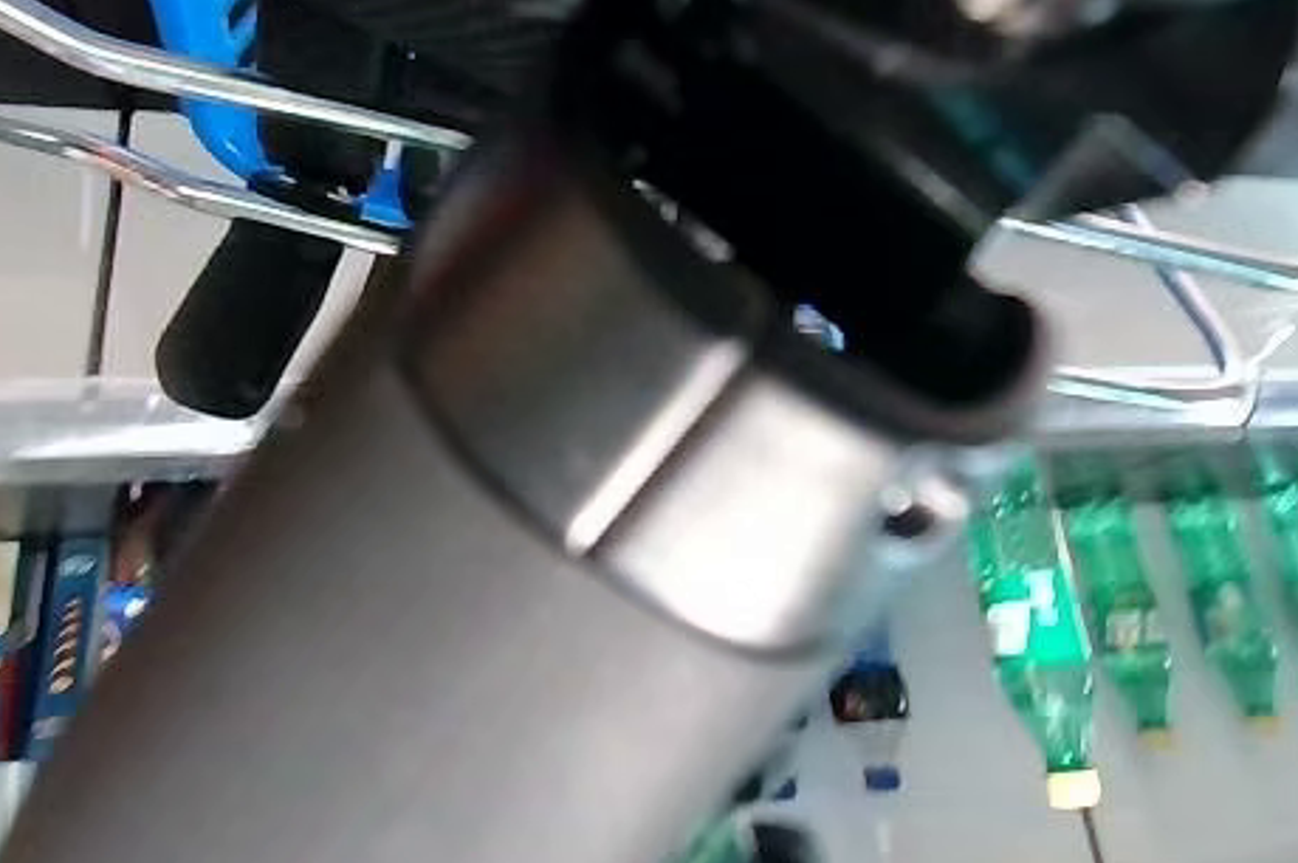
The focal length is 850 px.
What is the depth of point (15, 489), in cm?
41.6
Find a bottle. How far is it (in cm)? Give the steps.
Pixel: (1025, 596)
Endpoints: (1000, 491), (1080, 809)
Span in pixels = sqrt((1080 - 1000)^2 + (809 - 491)^2) = 328 px
Actual span: about 18.5 cm
Distance = focal length * actual span / span in pixels = 850 * 18.5 / 328 = 47.9 cm
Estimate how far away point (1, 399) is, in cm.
39.3
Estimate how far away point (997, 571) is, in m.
0.51
